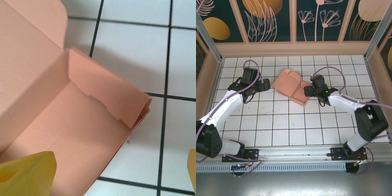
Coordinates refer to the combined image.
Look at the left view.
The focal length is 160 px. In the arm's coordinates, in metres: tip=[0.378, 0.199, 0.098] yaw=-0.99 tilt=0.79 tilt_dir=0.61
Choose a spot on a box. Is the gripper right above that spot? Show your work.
Box: at (48, 101)
Spot straight below the gripper: (124, 157)
Gap right in the image ~ -0.088 m
Gap up in the image ~ 0.064 m
Image right, in the arm's axes = (cos(yaw), sin(yaw)) = (cos(-0.99), sin(-0.99)) = (0.549, -0.836)
Image up, in the arm's axes = (-sin(yaw), cos(yaw)) = (0.836, 0.549)
Move = gap right * image right + gap up * image up = -0.088 * (0.549, -0.836) + 0.064 * (0.836, 0.549) = (0.005, 0.109) m
Target = tip + move = (0.378, 0.199) + (0.005, 0.109) = (0.383, 0.308) m
Length of the move = sqrt(0.005**2 + 0.109**2) = 0.109 m
Lined up (within 0.02 m)? 0.109 >= 0.02, so no
